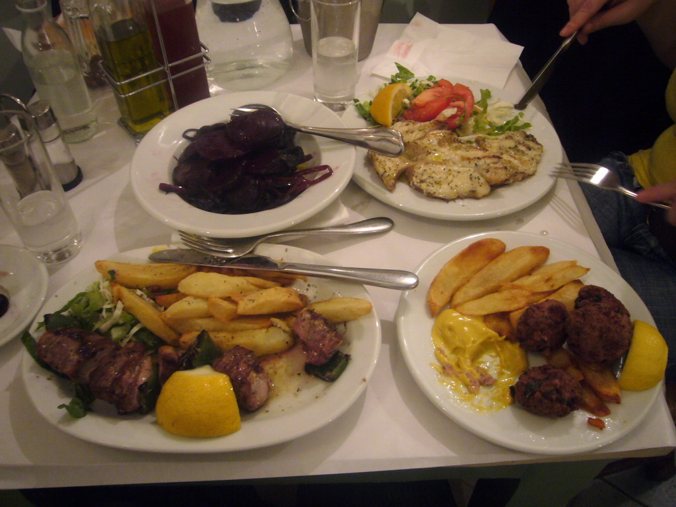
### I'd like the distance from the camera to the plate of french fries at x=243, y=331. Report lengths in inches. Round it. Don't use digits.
Nineteen inches.

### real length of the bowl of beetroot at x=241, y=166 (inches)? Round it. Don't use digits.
Nine inches.

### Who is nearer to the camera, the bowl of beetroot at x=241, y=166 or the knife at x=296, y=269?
The knife.

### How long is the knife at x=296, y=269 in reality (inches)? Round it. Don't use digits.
Nine inches.

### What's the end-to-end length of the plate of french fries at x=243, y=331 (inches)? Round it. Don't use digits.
Eleven inches.

